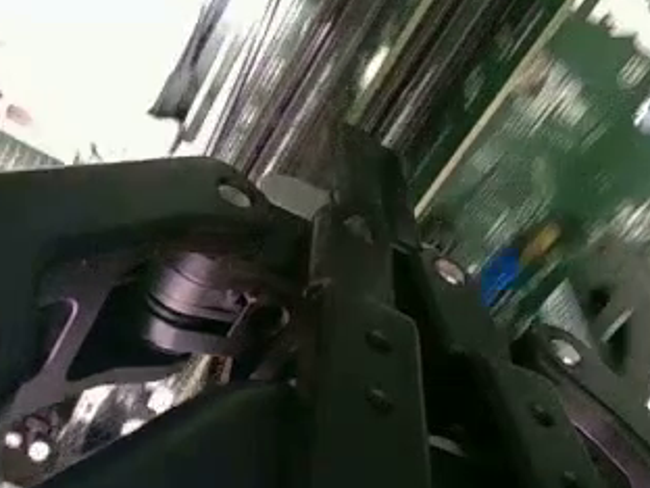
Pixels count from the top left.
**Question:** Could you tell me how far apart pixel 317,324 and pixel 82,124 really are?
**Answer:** Straight line: 11.8 cm.

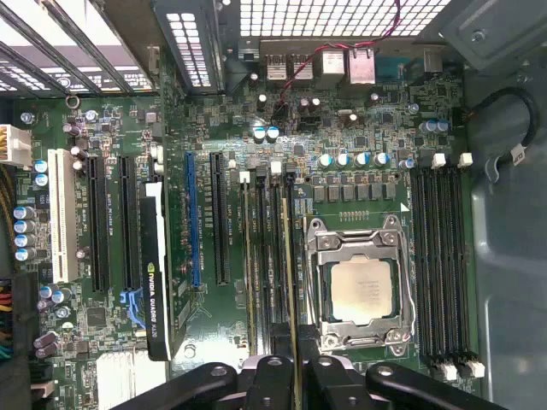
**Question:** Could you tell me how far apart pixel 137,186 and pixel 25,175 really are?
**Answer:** Straight line: 7.4 cm.

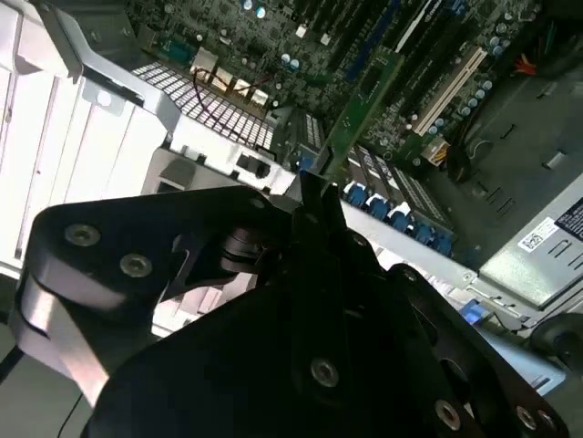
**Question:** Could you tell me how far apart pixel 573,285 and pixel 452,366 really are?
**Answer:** Straight line: 22.3 cm.

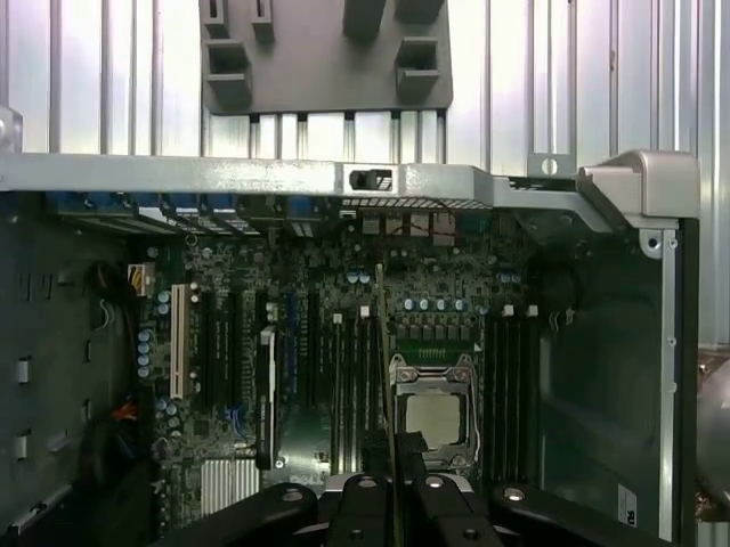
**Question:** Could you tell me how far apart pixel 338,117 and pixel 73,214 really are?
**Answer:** Straight line: 21.8 cm.

